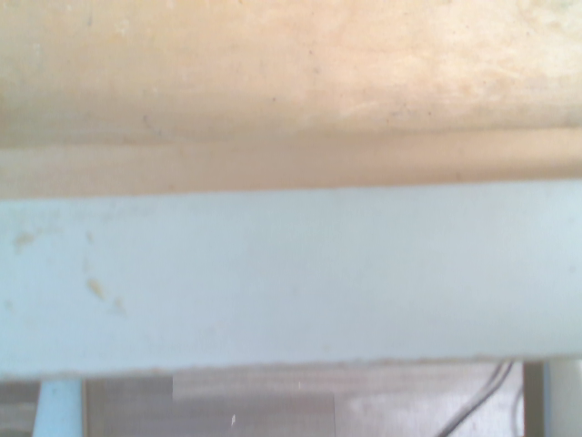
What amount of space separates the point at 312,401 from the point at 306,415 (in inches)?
0.91

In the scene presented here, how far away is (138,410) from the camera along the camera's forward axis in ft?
2.79

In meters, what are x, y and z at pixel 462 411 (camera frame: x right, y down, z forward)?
(0.263, 0.307, 0.861)

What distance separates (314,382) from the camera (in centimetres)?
87.2

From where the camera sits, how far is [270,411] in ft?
2.80

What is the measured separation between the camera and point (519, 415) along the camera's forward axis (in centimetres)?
86.0

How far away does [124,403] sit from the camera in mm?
853

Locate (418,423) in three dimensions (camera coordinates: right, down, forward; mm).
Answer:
(194, 323, 854)

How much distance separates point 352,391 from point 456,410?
0.16 m

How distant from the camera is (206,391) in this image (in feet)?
2.82

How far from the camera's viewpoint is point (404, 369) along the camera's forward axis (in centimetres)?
87.6

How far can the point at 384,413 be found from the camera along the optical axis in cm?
85.9

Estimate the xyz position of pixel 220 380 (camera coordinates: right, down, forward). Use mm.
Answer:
(-112, 261, 869)

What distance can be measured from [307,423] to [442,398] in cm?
21.4

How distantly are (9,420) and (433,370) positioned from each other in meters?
0.66

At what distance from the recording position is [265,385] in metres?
0.87
